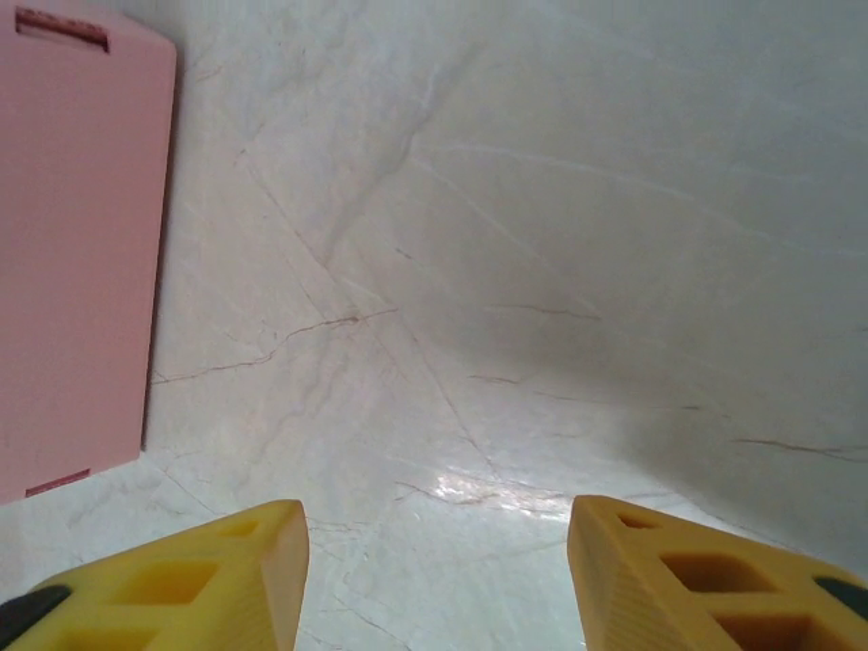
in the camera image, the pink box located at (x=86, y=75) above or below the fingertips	above
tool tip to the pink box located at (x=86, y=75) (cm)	14.0
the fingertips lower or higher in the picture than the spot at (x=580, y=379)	lower
